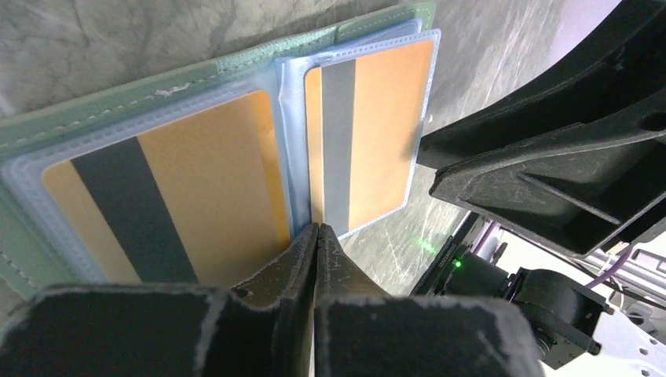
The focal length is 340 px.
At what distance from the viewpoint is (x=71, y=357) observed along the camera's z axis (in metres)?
0.030

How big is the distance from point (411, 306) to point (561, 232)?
6.24 inches

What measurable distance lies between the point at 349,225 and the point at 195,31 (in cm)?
10.5

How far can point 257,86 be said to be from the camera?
0.097 m

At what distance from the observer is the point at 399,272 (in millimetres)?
295

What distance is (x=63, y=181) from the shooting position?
0.071m

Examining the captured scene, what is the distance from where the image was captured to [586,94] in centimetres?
15.5

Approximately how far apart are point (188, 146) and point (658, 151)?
0.174m

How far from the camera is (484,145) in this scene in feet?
0.549

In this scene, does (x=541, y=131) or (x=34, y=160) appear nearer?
(x=34, y=160)

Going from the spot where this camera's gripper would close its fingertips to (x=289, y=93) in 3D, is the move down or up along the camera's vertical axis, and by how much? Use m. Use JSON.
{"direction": "up", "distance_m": 0.047}

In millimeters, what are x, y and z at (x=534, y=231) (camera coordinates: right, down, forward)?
(91, 18, 152)

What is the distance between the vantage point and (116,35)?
7.0cm

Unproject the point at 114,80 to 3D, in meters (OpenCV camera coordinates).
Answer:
(-0.047, -0.024, 0.073)

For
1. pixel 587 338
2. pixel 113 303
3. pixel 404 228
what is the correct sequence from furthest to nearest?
pixel 587 338 → pixel 404 228 → pixel 113 303

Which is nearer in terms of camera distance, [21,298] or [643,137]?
[21,298]

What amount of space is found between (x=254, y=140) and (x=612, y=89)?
16.5 cm

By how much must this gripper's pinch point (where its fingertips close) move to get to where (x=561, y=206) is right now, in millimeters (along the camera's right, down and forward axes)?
(111, -10, 4)

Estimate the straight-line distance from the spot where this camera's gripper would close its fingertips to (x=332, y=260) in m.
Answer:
0.050

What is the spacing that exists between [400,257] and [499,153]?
162 millimetres

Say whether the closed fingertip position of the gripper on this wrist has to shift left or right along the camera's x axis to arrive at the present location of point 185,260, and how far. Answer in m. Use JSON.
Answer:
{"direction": "left", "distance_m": 0.038}

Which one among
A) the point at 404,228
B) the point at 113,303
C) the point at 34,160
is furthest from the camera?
the point at 404,228

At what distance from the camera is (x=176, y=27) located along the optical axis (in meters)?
0.078

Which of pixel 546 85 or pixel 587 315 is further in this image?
pixel 587 315

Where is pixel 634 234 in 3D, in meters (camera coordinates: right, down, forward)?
(0.136, 0.020, 0.151)

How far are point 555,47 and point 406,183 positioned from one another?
35.5 cm

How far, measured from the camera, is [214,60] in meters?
0.087
